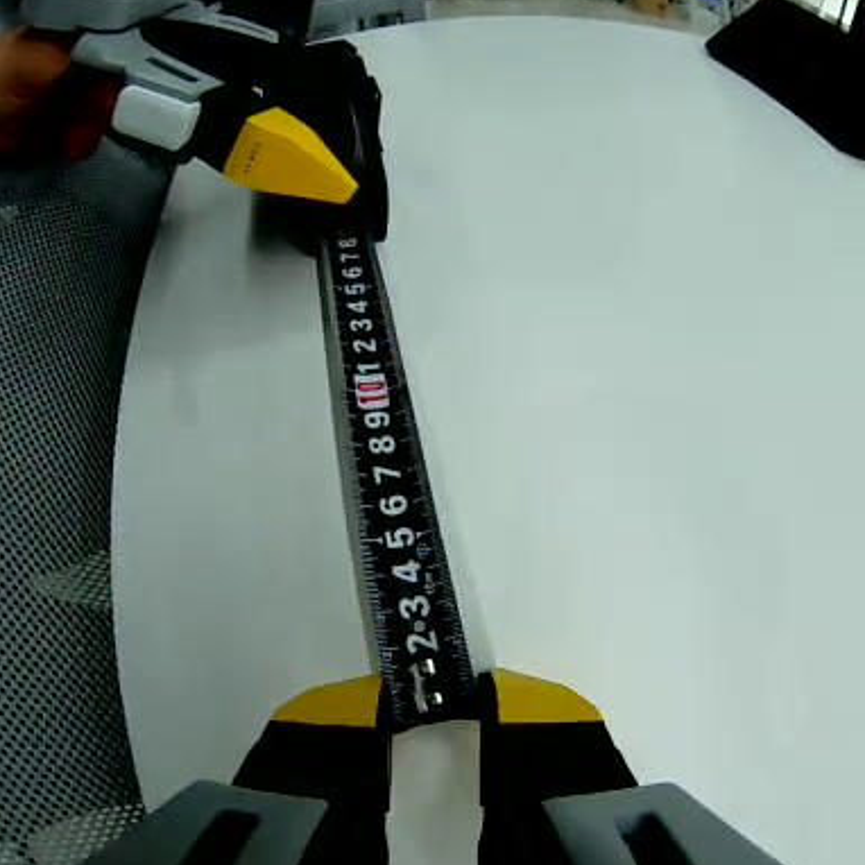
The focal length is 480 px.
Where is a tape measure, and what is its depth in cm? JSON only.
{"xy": [404, 576], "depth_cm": 11.9}
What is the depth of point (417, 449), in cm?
14.2
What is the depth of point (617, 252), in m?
0.193
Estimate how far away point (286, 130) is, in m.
0.148
